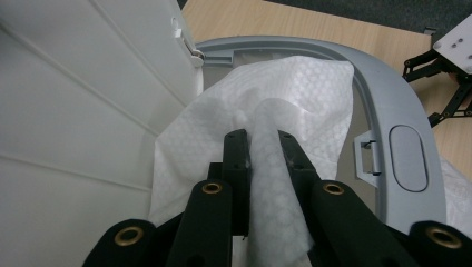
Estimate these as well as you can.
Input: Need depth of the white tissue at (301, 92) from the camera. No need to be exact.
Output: 15 cm
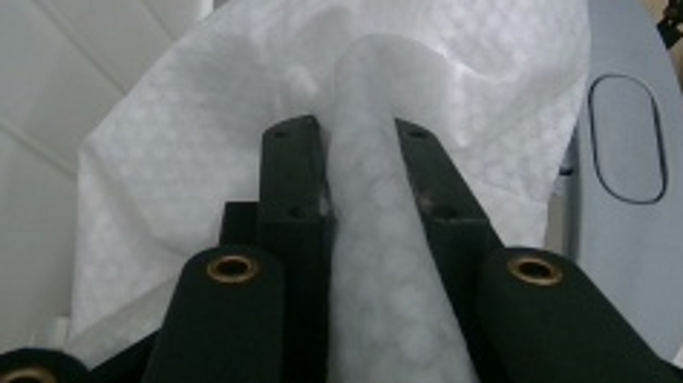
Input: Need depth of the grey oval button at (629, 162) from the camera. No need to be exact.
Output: 18 cm
